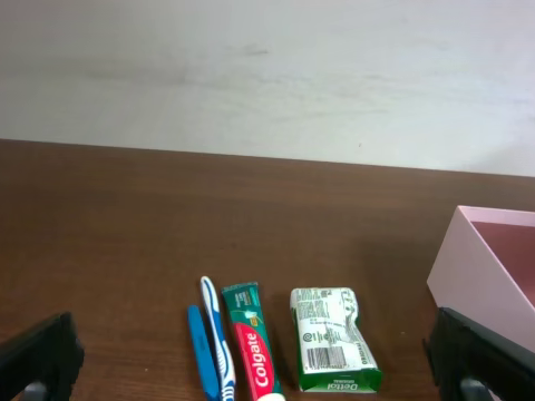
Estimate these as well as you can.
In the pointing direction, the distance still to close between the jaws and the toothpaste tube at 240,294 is 0.186 metres.
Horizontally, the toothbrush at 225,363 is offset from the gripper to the left.
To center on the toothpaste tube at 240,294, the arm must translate left.
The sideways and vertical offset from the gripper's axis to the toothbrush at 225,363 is 0.023 metres to the left and 0.150 metres down.
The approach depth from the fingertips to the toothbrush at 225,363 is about 0.113 metres.
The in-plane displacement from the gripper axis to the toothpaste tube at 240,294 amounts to 0.016 metres to the left and 0.148 metres down.
